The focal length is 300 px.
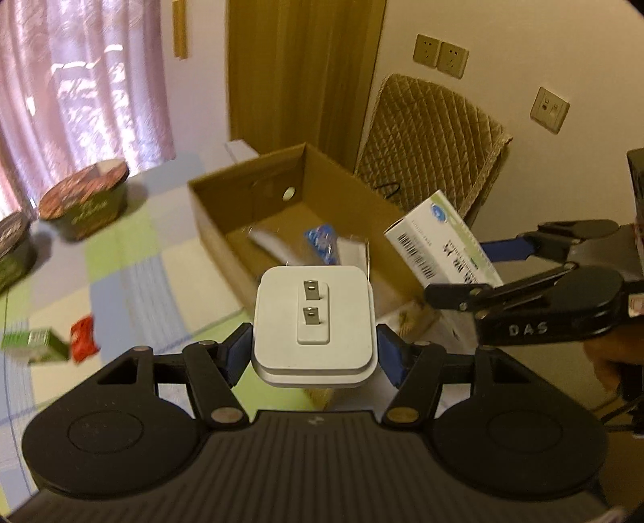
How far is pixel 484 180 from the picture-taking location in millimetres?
639

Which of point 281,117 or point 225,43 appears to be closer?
point 225,43

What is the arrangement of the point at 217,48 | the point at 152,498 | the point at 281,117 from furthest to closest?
the point at 281,117, the point at 217,48, the point at 152,498

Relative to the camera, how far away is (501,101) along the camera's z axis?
0.561 meters

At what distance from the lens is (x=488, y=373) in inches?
2.87

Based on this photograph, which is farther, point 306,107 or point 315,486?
point 306,107

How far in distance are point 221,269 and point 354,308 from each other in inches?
12.99

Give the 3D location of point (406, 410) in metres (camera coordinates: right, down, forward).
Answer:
(0.021, 0.035, 0.063)

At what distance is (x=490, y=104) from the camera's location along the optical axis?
0.588m

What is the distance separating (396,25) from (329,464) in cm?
100.3

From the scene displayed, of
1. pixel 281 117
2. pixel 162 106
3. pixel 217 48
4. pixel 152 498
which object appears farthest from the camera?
pixel 162 106

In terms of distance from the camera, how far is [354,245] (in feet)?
1.445

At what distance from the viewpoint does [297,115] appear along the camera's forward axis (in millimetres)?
800

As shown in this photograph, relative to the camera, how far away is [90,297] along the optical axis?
387 mm

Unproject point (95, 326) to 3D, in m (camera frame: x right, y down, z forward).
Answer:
(-0.333, 0.093, 0.357)

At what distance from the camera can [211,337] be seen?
1.228 ft

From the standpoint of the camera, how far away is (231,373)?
0.330 feet

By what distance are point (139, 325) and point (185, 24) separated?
3.070 feet

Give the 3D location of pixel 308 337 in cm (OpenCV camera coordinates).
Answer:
(-0.3, 3.0, 12.3)

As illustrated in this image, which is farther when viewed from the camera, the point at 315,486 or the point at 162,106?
the point at 162,106

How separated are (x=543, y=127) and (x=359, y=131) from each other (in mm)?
641

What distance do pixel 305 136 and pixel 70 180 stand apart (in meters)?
0.671

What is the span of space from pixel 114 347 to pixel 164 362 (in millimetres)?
359
